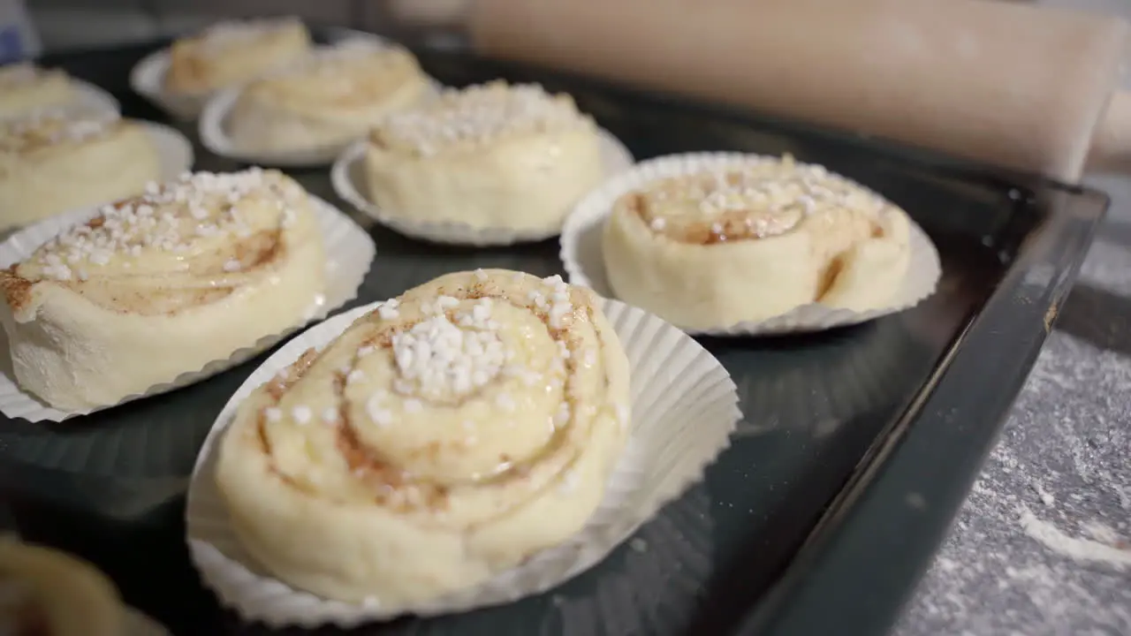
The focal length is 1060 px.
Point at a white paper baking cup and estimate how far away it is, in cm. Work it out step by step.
Position in the image: (633, 486)
Edge pixels: (194, 563), (738, 409)
Span in the image = √((738 − 194)² + (563 − 409)²) = 565 px
True span ≈ 10.4 cm
Distance from the camera = focal length × true span ÷ span in the image = 1060 × 10.4 ÷ 565 = 19.5 cm
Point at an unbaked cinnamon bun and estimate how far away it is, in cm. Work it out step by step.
Position in the image: (430, 441)
Edge pixels: (240, 535), (620, 349)
Span in the image = √((620 − 240)² + (535 − 349)²) = 423 px
True span ≈ 7.4 cm
Distance from the camera = focal length × true span ÷ span in the image = 1060 × 7.4 ÷ 423 = 18.5 cm
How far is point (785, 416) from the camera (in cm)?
22.7
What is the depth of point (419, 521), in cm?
17.4
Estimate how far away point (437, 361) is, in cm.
19.5
